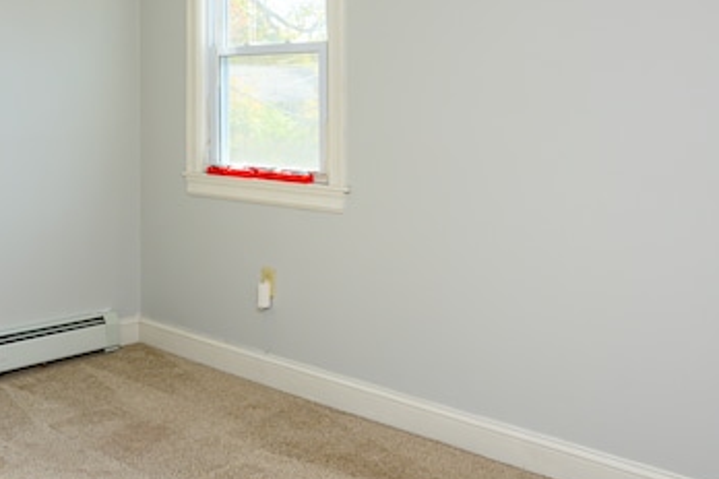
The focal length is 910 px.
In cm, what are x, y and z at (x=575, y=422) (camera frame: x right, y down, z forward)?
(71, 60, 313)

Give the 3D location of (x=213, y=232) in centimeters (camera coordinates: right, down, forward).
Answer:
(-69, -3, 425)

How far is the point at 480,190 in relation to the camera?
129 inches

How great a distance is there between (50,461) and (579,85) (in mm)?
2218

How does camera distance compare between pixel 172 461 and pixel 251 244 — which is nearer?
pixel 172 461

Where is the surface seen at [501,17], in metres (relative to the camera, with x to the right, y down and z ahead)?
(0.49, -0.77, 3.16)

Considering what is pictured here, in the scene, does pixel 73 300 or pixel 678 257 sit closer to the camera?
pixel 678 257

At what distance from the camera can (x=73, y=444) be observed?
3.31 meters

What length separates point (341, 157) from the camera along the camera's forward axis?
144 inches

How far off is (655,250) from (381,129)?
115cm

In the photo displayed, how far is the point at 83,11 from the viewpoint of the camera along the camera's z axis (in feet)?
13.9

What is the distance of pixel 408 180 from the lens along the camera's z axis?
3.48 meters

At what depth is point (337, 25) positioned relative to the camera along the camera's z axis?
3610 millimetres

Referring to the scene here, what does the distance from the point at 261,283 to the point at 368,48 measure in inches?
46.4

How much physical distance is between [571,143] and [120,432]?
1966 millimetres

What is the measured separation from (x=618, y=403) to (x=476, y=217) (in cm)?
78

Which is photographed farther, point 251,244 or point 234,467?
point 251,244

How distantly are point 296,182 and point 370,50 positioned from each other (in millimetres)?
671

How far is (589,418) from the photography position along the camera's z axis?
10.2 feet

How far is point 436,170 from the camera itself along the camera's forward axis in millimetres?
3390

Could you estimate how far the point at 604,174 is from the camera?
2.97m
